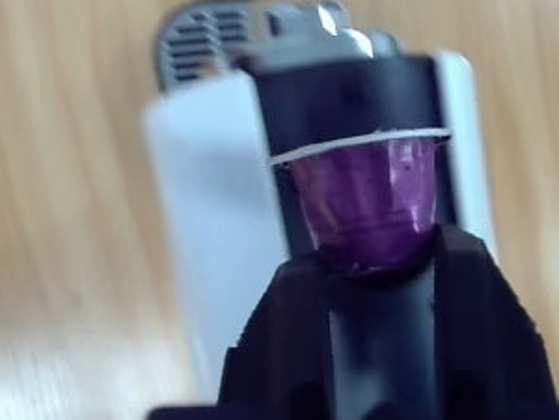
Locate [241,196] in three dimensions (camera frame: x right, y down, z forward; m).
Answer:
(-0.009, -0.003, 0.143)

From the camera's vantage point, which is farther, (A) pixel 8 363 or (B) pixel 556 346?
(B) pixel 556 346

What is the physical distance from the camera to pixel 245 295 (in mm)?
146

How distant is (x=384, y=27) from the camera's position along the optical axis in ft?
1.207

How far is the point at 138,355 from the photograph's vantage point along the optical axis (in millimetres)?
344

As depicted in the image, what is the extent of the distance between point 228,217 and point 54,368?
0.789ft

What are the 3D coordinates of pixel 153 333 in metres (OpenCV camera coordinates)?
(-0.075, 0.075, 0.346)

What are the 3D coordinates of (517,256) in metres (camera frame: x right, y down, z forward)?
(0.175, 0.033, 0.389)

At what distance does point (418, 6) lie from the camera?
37.2 centimetres

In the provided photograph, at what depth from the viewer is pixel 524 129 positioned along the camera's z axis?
1.271ft

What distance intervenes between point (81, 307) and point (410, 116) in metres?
0.259

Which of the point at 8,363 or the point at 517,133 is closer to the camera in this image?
the point at 8,363

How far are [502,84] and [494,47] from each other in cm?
2.6

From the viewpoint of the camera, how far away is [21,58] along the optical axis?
0.333 meters

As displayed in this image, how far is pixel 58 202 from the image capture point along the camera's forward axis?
1.105 feet

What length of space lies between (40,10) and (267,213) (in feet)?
0.828

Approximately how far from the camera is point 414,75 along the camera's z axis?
14.3 centimetres

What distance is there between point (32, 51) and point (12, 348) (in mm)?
161

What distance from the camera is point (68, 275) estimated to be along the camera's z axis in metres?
0.338
